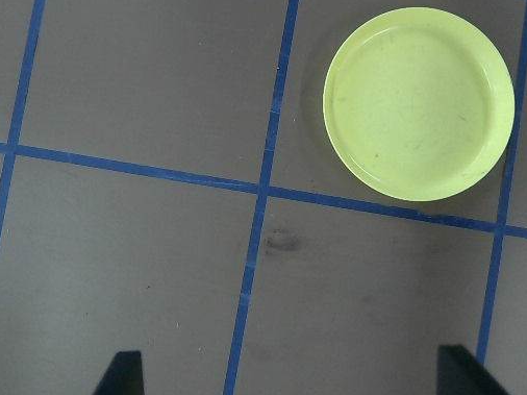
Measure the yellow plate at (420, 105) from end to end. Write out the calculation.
Actual size ≈ 18.5 cm
Edges: (418, 7), (418, 201)
Size in pixels = 201 − 7 = 194 px
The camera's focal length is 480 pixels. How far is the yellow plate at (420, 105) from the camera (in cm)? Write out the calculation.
Distance = focal length × actual size / size in pixels = 480 × 18.5 / 194 = 45.8 cm
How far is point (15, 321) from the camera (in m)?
0.456
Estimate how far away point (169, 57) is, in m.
0.467
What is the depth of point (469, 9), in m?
0.478
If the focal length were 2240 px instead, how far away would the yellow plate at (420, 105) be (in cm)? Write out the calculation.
Distance = focal length × actual size / size in pixels = 2240 × 18.5 / 194 = 213.6 cm
